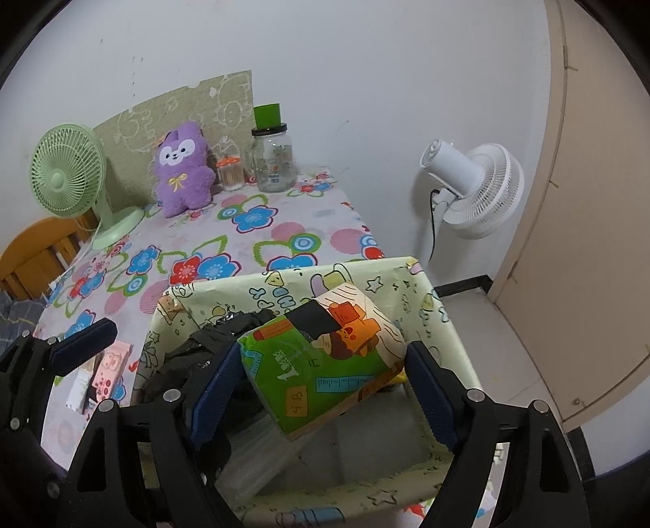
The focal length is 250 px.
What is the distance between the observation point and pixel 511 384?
2.701ft

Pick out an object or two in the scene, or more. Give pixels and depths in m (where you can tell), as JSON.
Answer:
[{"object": "white fan", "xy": [475, 187], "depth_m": 0.514}, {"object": "purple plush toy", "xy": [183, 171], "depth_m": 0.435}, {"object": "pink packet", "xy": [112, 366]}, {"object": "pale yellow cartoon-print fabric bin", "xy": [284, 284], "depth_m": 0.175}]

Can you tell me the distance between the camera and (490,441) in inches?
1.83

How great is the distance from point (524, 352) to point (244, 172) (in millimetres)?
1405

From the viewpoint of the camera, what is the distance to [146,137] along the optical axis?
0.441 meters

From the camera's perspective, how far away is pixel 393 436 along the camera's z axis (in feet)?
0.539

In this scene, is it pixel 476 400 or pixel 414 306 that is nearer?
pixel 476 400

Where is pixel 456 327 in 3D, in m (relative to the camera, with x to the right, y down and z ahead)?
(0.644, 0.235, 1.077)

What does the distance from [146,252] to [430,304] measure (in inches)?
18.29

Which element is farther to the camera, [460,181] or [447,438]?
[460,181]

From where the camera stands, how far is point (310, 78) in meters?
0.455

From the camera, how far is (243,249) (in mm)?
361

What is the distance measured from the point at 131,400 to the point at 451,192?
711mm

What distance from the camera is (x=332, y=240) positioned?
0.363m

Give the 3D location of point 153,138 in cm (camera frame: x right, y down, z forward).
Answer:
(-42.7, -35.3, 45.1)

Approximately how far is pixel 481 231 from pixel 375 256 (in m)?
0.380

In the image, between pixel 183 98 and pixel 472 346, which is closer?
pixel 183 98

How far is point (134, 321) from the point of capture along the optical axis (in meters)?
0.267
